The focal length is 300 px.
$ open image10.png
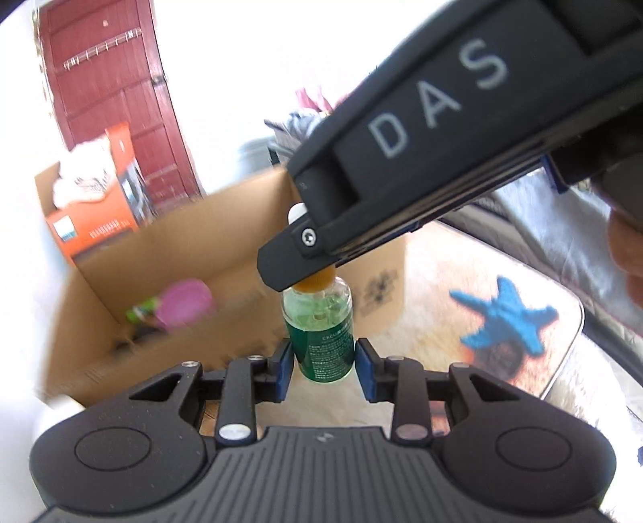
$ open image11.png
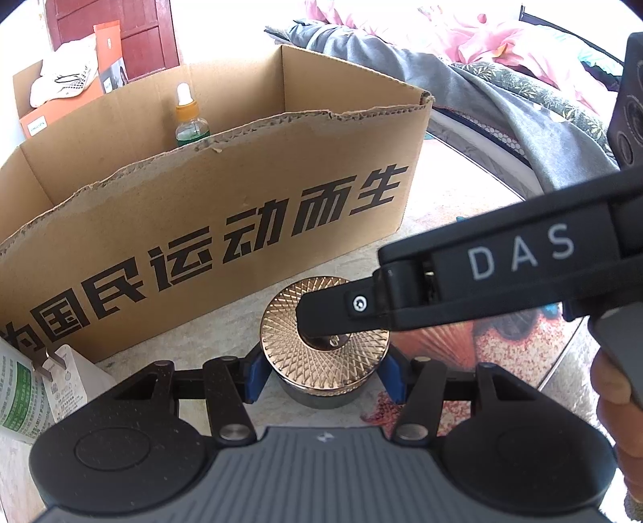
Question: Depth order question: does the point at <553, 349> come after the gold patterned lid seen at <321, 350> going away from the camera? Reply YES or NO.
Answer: YES

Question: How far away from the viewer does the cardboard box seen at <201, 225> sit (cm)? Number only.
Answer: 12.9

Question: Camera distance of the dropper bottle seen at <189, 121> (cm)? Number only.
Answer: 22.1

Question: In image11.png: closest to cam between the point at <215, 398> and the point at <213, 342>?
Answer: point at <215, 398>

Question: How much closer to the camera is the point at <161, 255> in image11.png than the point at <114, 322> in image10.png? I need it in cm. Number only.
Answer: 20.0

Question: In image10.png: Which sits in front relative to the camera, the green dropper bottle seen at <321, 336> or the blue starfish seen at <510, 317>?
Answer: green dropper bottle

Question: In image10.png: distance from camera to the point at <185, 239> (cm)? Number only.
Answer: 34.5

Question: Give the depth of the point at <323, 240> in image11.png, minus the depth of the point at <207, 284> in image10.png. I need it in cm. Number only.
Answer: -17.3

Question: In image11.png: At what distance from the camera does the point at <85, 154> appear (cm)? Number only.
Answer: 21.7

